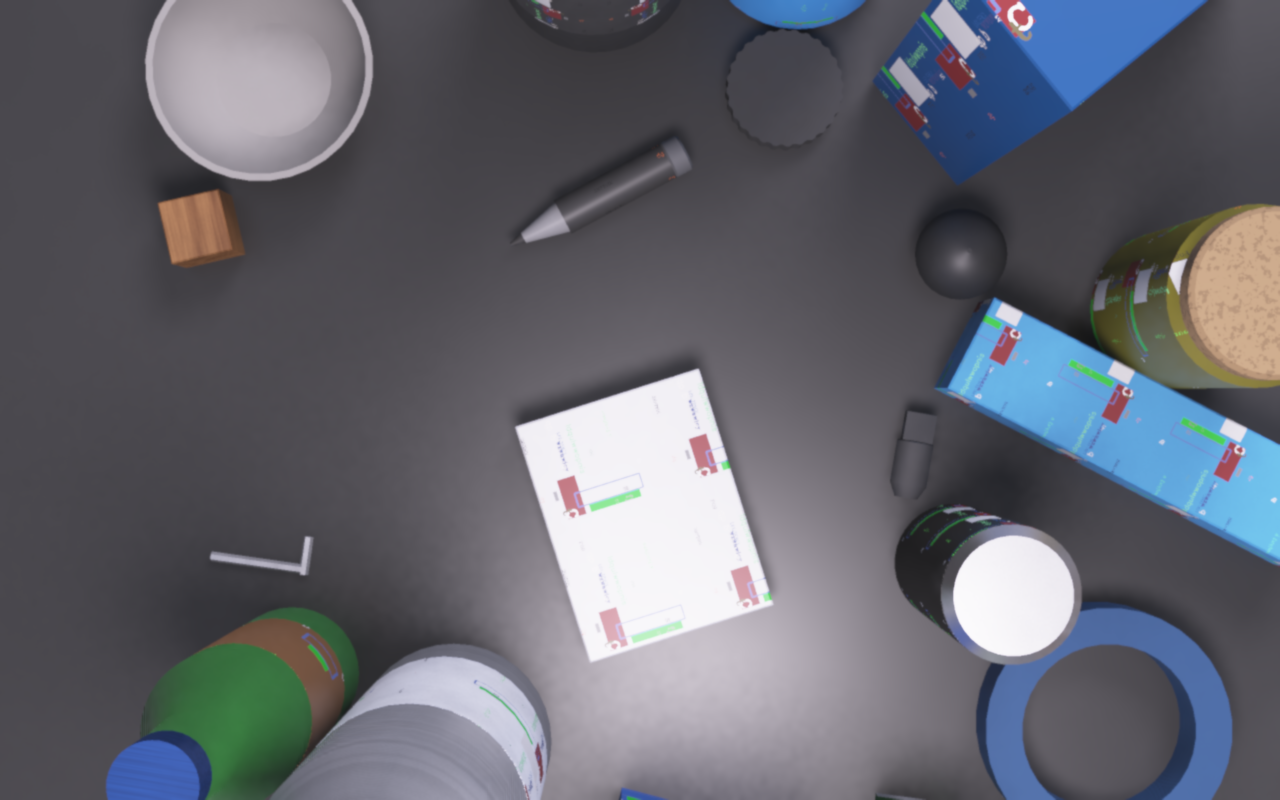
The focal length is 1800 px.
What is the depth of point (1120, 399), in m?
0.77
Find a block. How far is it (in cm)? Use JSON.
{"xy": [201, 228], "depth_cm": 78.0}
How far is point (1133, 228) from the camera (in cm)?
80.7
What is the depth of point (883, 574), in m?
0.81
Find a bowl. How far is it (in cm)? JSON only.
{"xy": [259, 81], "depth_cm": 80.3}
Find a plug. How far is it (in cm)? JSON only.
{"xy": [913, 455], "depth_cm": 79.3}
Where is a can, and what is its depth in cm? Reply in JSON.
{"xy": [989, 582], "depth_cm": 67.4}
